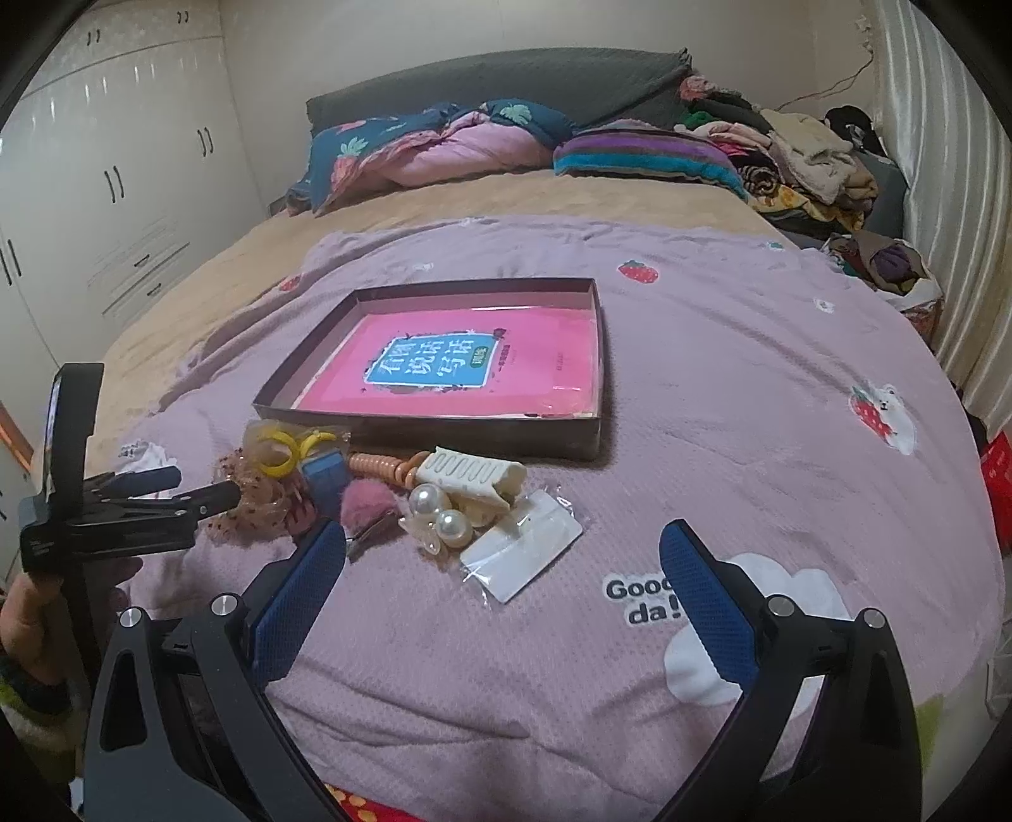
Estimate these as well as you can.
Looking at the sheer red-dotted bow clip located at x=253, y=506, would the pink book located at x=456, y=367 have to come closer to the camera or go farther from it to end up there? closer
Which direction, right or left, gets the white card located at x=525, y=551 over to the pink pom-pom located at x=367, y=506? left
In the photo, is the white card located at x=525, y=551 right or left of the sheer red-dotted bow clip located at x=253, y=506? right
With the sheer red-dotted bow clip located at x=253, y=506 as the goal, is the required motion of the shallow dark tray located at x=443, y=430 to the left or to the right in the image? left
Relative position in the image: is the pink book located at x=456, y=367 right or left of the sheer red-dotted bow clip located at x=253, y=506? right
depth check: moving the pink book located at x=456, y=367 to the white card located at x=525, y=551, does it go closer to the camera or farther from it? closer
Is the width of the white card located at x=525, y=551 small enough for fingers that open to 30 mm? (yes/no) no
